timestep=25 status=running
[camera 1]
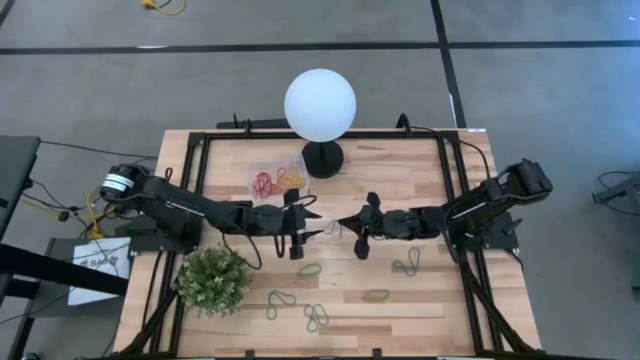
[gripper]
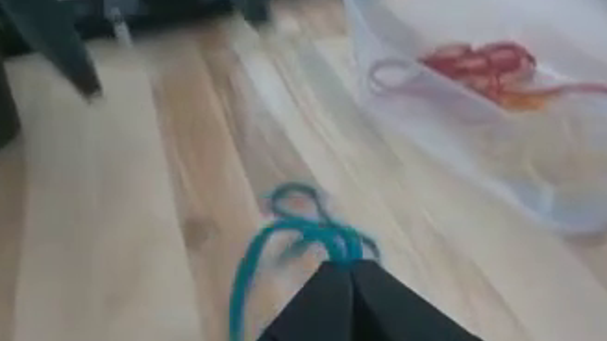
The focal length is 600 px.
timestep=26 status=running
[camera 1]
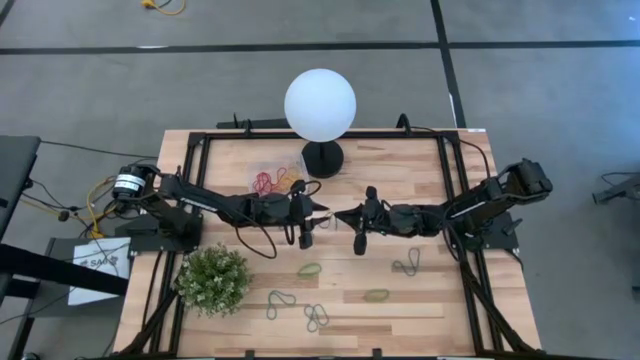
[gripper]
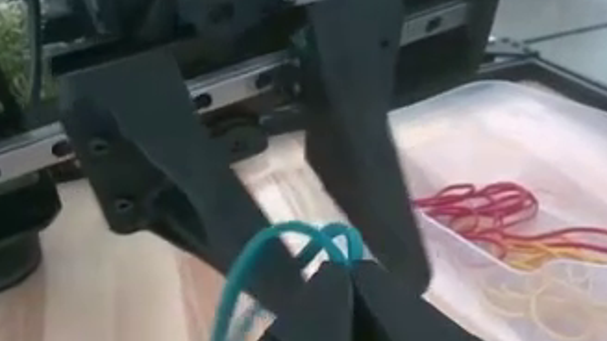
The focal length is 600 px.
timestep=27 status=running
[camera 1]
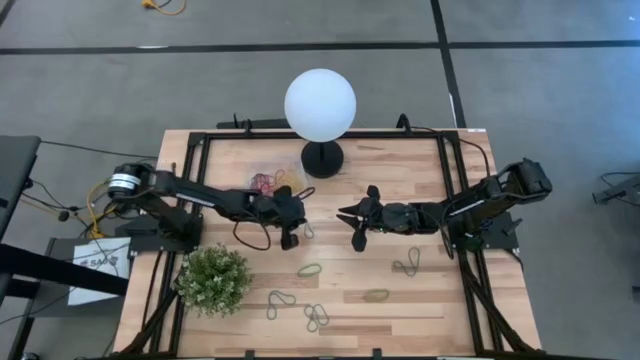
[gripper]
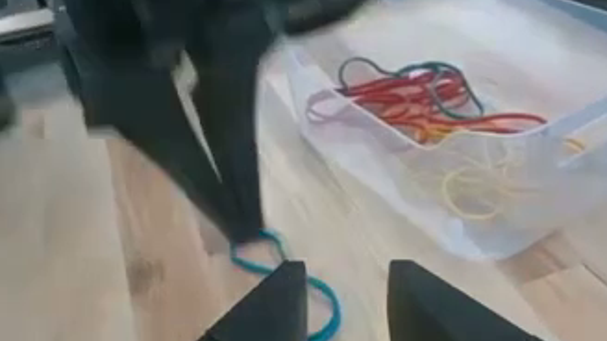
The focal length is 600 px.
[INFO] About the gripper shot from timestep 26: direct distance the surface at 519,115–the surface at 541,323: 12.5 inches.
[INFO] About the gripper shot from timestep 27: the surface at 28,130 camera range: 17.8 inches.
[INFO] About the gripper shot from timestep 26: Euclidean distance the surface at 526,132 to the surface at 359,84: 16.6 inches.
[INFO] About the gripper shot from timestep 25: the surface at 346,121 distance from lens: 15.4 inches.
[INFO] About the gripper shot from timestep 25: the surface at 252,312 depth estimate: 10.9 inches.
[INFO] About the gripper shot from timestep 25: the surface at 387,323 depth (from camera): 3.2 inches.
